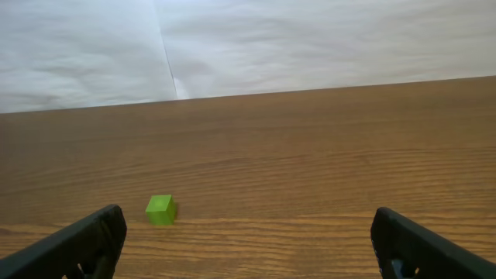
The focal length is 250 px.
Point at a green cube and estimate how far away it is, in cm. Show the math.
Pixel: (160, 208)
Opposite edges: (146, 211), (175, 209)
Span in the image = sqrt((175 - 146)**2 + (211 - 209)**2) = 29 px
Real span ~ 3.5 cm
Depth = focal length * real span / span in the image = 250 * 3.5 / 29 = 30.2 cm
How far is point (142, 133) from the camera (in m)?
0.523
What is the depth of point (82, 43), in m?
0.589
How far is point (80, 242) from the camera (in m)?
0.074
